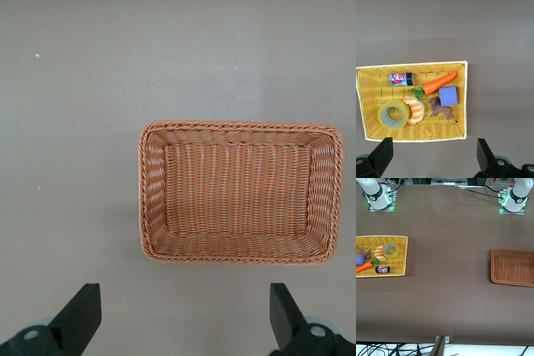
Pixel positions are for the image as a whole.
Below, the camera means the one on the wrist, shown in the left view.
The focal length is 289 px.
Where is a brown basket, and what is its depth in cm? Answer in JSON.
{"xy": [239, 126], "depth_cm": 46.3}
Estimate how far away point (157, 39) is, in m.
0.51
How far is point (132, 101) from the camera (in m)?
0.53
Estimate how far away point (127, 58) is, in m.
0.52
